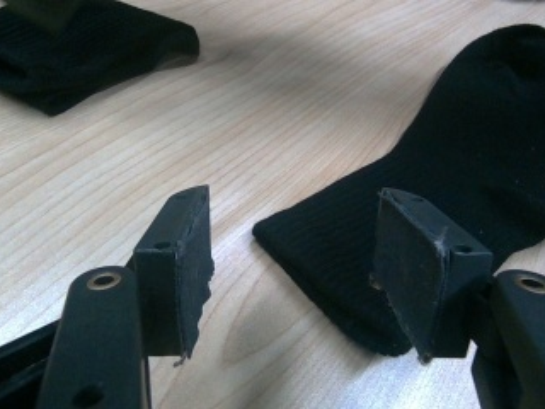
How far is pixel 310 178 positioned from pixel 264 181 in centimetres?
2.3

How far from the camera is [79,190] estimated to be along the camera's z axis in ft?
0.50

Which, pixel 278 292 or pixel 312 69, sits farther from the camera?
pixel 312 69

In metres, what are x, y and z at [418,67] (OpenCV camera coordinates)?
(0.104, -0.098, 0.267)

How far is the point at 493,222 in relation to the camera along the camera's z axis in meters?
0.18

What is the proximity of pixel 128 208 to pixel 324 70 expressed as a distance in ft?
0.52

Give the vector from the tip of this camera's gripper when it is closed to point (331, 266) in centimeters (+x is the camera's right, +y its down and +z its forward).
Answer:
(1.7, 1.6, 3.0)

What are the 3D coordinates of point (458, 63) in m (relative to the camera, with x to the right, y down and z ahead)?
(0.126, -0.095, 0.252)

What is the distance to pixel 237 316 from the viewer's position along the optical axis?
0.13m

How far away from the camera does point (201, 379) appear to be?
11.7 cm

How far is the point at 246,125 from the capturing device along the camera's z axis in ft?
0.65

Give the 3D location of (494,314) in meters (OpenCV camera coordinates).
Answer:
(0.040, 0.020, 0.068)

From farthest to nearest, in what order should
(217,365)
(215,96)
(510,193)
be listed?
(215,96) → (510,193) → (217,365)

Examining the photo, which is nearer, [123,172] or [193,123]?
[123,172]

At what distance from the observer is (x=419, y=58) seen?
0.906 ft

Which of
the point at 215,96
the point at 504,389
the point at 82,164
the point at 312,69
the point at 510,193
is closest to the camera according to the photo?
the point at 504,389

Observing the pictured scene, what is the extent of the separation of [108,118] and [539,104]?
0.27 m

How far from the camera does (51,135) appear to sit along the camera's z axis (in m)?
0.17

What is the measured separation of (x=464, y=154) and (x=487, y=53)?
0.343 feet

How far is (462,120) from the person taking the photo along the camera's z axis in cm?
22.2

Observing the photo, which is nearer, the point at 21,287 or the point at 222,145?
the point at 21,287

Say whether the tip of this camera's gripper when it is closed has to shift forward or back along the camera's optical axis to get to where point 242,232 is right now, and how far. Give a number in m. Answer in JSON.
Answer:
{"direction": "forward", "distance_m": 0.040}

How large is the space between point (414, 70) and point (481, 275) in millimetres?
227

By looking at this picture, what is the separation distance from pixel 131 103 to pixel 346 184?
119 mm

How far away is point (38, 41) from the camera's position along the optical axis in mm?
177

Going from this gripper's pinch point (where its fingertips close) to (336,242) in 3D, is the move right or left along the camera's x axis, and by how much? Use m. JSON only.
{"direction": "right", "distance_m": 0.020}

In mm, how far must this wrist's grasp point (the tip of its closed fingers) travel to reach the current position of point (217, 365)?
51
